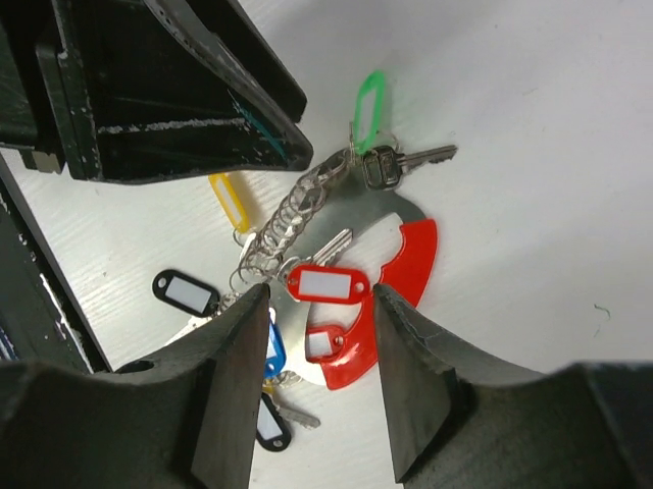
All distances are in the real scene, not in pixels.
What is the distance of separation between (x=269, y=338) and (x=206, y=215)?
89 mm

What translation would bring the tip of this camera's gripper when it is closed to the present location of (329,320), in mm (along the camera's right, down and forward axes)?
(3, 29, 96)

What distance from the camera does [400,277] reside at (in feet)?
0.755

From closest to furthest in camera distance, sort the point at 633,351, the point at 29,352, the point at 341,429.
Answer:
the point at 633,351, the point at 341,429, the point at 29,352

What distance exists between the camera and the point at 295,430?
0.260 meters

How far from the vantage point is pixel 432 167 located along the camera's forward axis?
223 millimetres

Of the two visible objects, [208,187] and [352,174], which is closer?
[352,174]

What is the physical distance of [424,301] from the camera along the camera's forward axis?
232 mm

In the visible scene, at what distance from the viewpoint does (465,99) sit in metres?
0.215

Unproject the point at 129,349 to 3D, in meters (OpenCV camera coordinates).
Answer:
(-0.142, 0.075, 0.284)

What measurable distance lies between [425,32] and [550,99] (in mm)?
75

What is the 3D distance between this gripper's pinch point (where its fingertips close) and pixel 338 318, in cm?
9.9

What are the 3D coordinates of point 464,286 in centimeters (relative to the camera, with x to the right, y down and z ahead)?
(7.9, 2.3, 22.6)

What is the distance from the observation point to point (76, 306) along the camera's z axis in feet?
0.955

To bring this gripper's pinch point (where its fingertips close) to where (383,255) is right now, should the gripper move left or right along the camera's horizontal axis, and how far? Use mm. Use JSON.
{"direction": "right", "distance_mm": 35}

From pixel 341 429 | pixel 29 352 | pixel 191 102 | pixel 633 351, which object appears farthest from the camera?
pixel 29 352

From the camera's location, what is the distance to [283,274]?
24.8cm

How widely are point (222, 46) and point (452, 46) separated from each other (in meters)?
0.141

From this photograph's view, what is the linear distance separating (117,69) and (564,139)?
0.679 feet

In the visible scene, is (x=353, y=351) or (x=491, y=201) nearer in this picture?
(x=491, y=201)

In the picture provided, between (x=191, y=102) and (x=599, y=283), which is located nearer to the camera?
(x=191, y=102)

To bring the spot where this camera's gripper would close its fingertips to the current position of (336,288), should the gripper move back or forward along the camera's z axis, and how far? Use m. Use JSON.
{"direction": "forward", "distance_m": 0.089}

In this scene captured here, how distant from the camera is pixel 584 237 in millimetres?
209

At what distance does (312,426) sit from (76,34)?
23.9cm

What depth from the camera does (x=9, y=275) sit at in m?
0.298

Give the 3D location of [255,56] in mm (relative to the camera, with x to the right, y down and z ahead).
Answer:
(-29, -78, 164)
